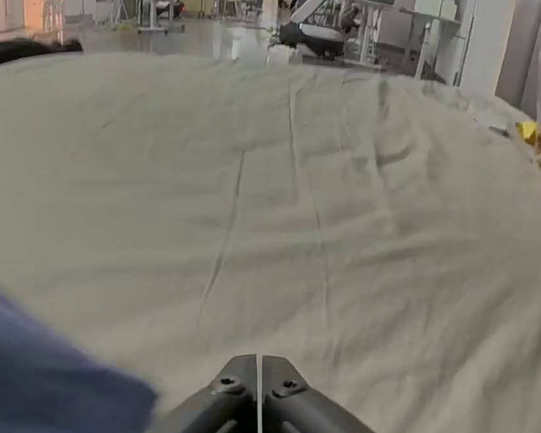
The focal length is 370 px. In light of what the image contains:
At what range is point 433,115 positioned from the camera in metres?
0.655

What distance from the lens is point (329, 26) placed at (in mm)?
3701

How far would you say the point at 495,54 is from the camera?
2.266m

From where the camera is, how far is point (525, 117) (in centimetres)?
73.7

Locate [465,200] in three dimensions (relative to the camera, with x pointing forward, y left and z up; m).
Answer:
(0.388, -0.225, 0.017)

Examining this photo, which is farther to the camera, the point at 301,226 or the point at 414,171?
the point at 414,171

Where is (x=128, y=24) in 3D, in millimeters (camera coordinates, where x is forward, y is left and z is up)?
(5138, 2294, 3081)

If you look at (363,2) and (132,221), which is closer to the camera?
(132,221)

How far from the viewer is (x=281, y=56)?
303.5cm

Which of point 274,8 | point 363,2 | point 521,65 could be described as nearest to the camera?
point 521,65

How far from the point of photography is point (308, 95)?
0.665 m

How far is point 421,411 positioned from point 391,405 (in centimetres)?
1.9

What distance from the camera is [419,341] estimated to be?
0.226 m

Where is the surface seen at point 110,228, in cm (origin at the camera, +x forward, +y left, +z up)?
(28.9, 13.3, -1.0)

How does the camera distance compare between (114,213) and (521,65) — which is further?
(521,65)

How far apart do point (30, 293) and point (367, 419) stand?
23.2 cm

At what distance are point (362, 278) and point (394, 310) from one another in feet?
0.119

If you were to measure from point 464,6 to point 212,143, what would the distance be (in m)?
3.674

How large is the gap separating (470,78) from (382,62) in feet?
4.753

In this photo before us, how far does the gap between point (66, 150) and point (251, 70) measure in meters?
0.521

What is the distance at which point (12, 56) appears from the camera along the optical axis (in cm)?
91.8

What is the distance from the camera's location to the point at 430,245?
1.027ft

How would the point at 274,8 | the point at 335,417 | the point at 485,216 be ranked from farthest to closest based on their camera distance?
the point at 274,8
the point at 485,216
the point at 335,417
